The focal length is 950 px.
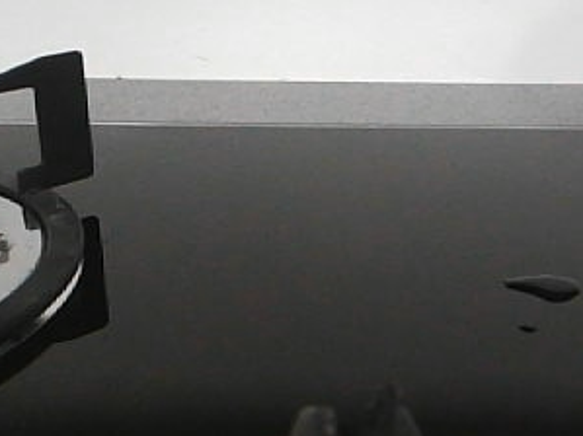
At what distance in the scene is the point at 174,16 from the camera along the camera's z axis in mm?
550

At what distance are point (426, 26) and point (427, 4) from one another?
13 millimetres

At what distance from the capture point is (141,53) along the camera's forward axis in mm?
560

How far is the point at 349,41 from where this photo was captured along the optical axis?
0.554 m

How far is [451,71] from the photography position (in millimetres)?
560

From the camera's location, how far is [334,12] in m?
0.547

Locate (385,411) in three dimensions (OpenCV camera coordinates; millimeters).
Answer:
(11, 22, 108)

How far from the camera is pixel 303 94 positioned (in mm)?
544

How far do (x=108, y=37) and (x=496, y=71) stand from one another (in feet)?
0.744

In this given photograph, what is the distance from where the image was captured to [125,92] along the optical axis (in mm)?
544

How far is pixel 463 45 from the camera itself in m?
0.553

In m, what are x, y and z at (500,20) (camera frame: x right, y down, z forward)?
(0.121, -0.115, 0.546)

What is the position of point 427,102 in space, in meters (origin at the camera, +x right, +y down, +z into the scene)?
(0.076, -0.065, 0.528)

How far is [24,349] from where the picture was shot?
0.295 m
